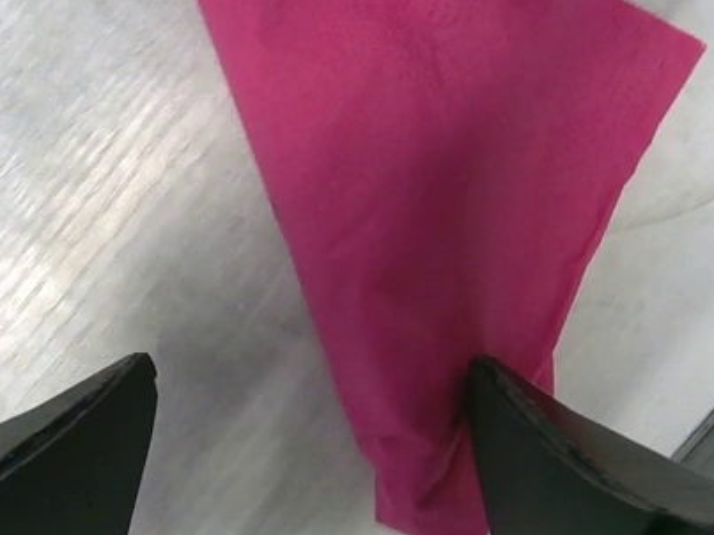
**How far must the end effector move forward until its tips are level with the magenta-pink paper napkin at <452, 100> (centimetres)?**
Approximately 3 cm.

